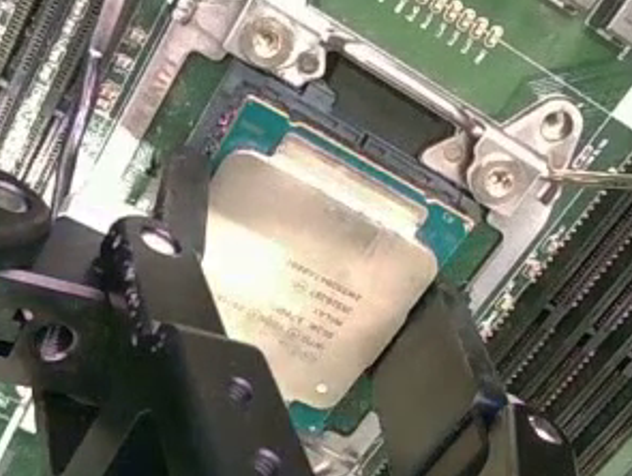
Measured from the camera, the cpu at (x=326, y=271) is 146 millimeters away.
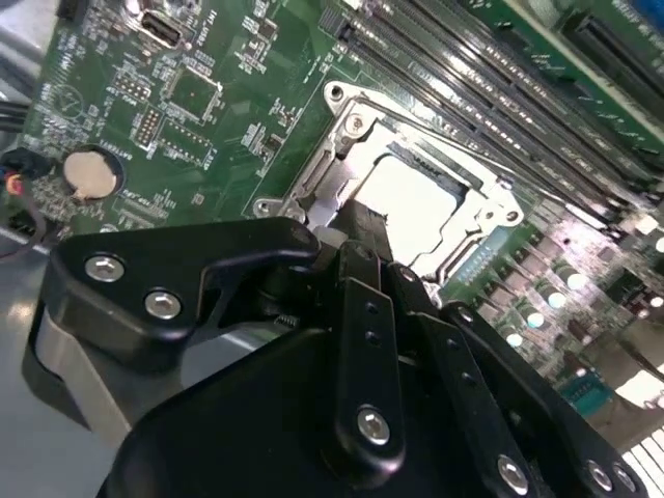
Measured from the camera, the metal-framed socket at (x=355, y=125) is 160 millimeters away.
